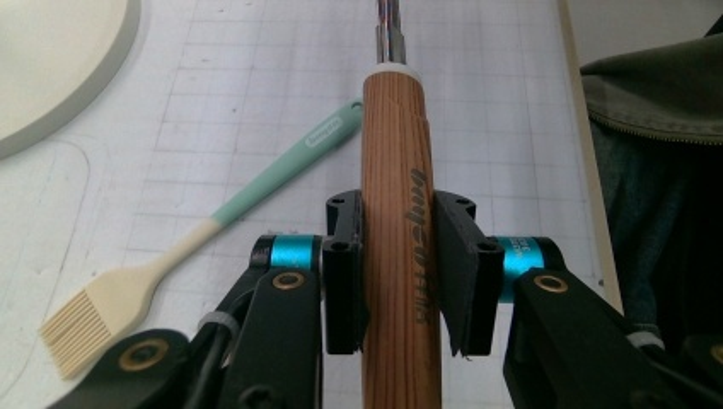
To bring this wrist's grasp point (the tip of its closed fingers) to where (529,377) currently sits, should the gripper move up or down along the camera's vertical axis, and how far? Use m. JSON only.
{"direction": "down", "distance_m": 0.024}

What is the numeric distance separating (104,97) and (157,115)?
1.54 inches

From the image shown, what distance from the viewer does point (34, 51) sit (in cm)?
22.9

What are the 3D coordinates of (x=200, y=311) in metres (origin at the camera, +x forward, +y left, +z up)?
(0.181, 0.079, -0.053)

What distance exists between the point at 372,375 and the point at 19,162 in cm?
25.5

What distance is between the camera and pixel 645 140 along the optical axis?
29.8cm

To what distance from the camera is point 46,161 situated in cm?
21.5

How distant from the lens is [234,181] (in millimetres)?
205

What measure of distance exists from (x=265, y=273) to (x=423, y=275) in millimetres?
32

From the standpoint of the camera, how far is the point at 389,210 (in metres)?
0.08

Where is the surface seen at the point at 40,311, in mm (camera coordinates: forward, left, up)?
(185, 162, -54)

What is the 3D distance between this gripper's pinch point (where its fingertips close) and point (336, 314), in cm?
4.6

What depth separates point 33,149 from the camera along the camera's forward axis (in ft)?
0.71

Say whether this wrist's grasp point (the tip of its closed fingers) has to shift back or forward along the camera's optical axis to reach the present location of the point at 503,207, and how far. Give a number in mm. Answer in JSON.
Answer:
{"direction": "forward", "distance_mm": 79}

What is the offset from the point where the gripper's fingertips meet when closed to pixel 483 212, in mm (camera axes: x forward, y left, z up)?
(79, -54, 3)

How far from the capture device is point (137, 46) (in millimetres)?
241

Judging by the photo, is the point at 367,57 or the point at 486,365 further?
the point at 367,57

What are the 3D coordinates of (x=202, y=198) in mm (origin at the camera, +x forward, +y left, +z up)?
(202, 87, 3)

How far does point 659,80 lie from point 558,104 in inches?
6.76

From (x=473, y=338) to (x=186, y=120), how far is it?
0.682ft

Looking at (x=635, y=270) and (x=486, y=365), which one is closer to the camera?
(x=486, y=365)

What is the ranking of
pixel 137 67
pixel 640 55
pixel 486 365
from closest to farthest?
pixel 486 365 < pixel 137 67 < pixel 640 55

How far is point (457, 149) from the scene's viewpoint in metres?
0.21

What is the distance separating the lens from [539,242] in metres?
0.07

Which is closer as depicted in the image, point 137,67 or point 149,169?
point 149,169

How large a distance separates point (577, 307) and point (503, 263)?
1.4 cm

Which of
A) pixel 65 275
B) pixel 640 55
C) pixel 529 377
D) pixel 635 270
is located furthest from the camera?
pixel 640 55
